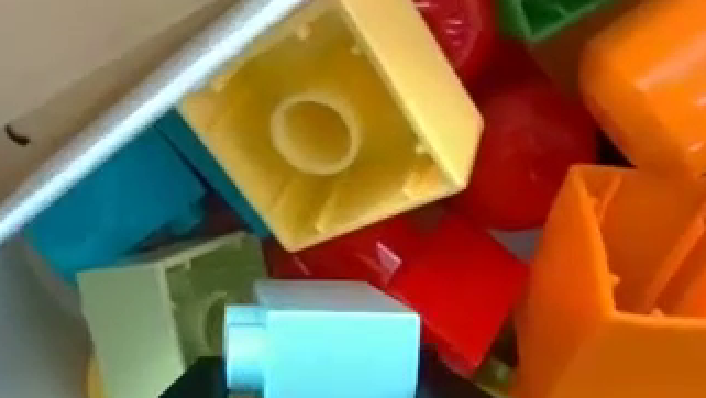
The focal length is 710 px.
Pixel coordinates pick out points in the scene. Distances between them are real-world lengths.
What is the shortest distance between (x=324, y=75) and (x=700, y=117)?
0.05 metres

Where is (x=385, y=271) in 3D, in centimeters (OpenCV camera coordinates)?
(0.5, 1.3, 12.5)

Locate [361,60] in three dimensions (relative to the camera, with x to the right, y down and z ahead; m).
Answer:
(0.001, -0.018, 0.097)

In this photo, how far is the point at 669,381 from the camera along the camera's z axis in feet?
0.37

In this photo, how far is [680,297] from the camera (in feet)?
0.41

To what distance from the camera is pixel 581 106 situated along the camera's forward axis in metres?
0.14

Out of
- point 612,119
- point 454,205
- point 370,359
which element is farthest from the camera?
point 454,205

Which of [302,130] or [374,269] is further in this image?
[374,269]

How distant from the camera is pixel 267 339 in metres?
0.09

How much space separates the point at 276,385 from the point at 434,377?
21mm

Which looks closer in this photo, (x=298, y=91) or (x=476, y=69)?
(x=298, y=91)

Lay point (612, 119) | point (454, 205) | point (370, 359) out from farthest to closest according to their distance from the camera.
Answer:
point (454, 205) > point (612, 119) > point (370, 359)

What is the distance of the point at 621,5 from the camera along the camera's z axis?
4.94 inches

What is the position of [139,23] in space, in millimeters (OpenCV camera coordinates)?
(-45, -37, 149)

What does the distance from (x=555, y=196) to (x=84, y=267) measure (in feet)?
0.28

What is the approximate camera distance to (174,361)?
0.363ft

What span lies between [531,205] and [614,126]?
24 millimetres

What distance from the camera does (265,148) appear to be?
10.9cm

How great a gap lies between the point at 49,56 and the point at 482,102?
90 mm

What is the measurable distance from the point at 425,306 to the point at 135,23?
0.08m

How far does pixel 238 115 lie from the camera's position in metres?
0.11

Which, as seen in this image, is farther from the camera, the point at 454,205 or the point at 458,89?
the point at 454,205

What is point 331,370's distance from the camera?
0.288 ft
